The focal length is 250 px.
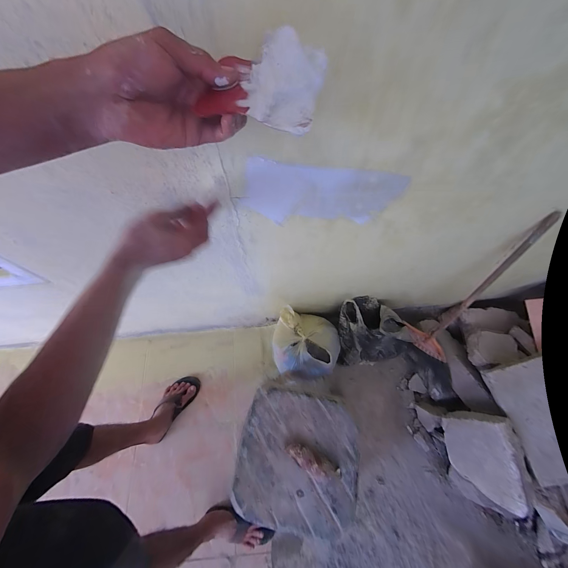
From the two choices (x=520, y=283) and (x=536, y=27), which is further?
(x=520, y=283)

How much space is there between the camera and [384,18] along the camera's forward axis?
0.271 m

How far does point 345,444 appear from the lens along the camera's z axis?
57.2 cm

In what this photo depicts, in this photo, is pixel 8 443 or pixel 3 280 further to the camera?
pixel 3 280

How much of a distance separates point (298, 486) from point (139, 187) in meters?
0.669

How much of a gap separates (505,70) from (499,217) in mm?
361

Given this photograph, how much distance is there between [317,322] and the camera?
1004mm

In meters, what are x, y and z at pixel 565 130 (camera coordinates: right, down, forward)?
(0.456, -0.249, 0.410)

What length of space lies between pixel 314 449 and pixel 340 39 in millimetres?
699

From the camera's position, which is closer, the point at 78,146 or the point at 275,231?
the point at 78,146

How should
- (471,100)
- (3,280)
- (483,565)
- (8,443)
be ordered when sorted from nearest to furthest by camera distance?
1. (8,443)
2. (471,100)
3. (3,280)
4. (483,565)

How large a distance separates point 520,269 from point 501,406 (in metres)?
0.477

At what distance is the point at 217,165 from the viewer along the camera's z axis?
40.6 cm

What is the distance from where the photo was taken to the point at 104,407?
1.036m

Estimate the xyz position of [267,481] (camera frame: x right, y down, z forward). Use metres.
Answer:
(-0.034, 0.422, 0.541)

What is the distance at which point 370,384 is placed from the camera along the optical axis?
1.043 metres

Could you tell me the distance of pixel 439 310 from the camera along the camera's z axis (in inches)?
44.64

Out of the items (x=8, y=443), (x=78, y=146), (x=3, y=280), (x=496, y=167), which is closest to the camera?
(x=78, y=146)

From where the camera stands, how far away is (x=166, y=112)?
0.238 m

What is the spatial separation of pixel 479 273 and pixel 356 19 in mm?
830

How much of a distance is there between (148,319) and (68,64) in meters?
0.925

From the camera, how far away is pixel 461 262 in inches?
29.71

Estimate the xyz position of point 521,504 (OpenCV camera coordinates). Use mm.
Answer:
(686, 636, 732)
